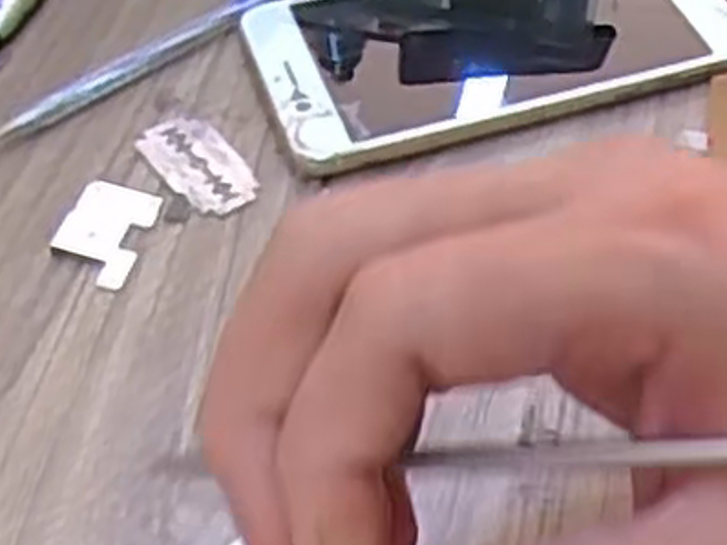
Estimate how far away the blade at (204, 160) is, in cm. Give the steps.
Edges: (160, 121), (238, 210)
Physical size ≈ 3.4 cm
Size in pixels = sqrt((238 - 160)^2 + (210 - 121)^2) = 118 px
Focal length ≈ 1230 px
Depth = focal length * physical size / size in pixels = 1230 * 3.4 / 118 = 35.4 cm
